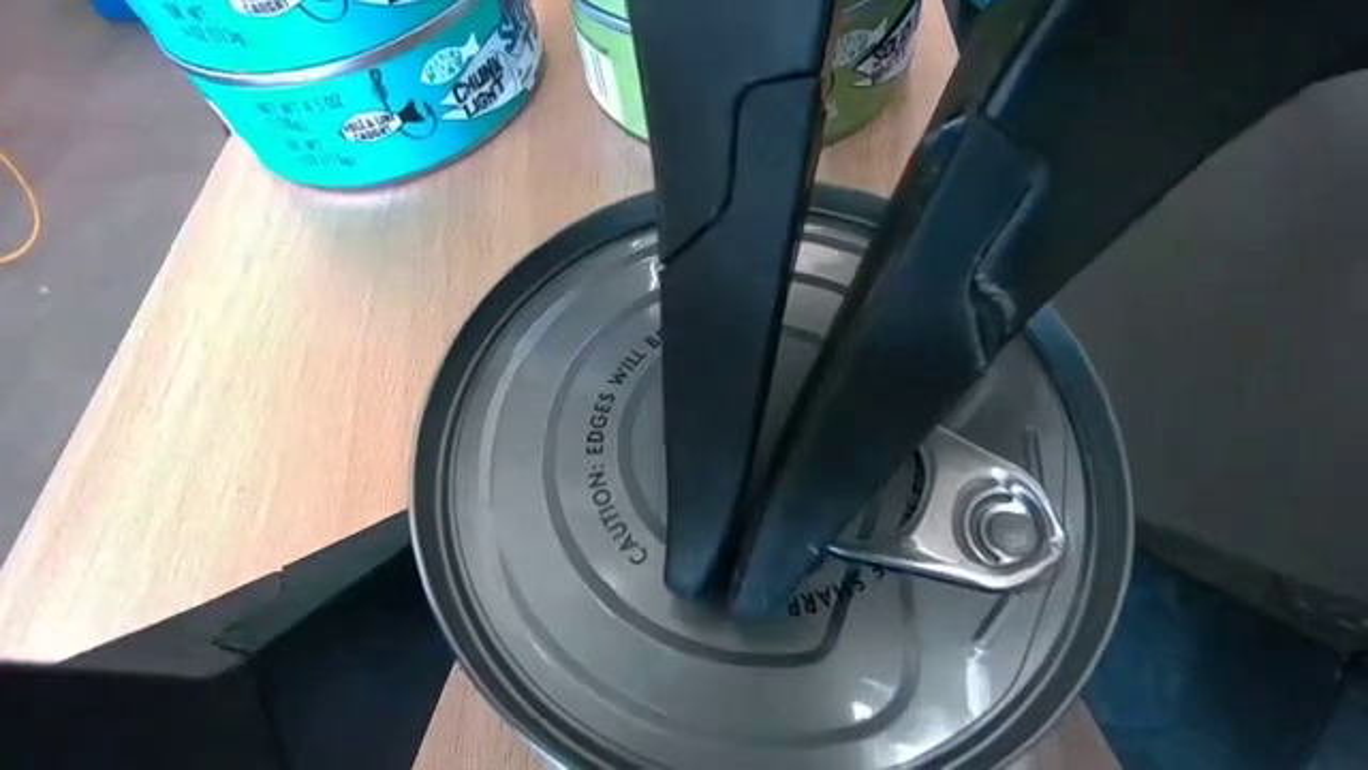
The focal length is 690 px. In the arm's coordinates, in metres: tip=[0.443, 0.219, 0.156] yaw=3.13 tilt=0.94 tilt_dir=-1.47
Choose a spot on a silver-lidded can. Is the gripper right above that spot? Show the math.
Silver-lidded can: at (537, 430)
Going straight down, the gripper lands at: (754, 512)
Gap right in the image ≈ -0.028 m
Gap up in the image ≈ 0.005 m
Image right, in the arm's axes = (cos(yaw), sin(yaw)) = (cos(3.13), sin(3.13)) = (-1.000, 0.012)
Image up, in the arm's axes = (-sin(yaw), cos(yaw)) = (-0.012, -1.000)
Move = gap right * image right + gap up * image up = -0.028 * (-1.000, 0.012) + 0.005 * (-0.012, -1.000) = (0.028, -0.005) m
New position = tip + move = (0.443, 0.219) + (0.028, -0.005) = (0.471, 0.214) m
Distance to move = sqrt(0.028^2 + (-0.005)^2) = 0.028 m
Lined up (within 0.02 m)? 0.028 >= 0.02, so no
